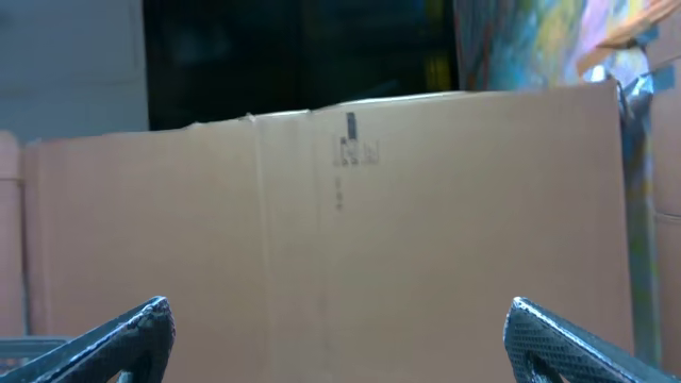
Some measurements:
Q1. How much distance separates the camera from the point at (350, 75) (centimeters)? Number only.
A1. 244.5

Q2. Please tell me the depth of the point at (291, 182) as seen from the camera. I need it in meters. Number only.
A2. 0.833

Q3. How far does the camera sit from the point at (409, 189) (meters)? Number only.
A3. 0.792

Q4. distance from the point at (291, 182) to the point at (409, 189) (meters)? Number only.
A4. 0.279

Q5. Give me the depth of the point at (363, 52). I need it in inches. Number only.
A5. 95.9

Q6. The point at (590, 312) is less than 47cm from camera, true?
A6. Nope

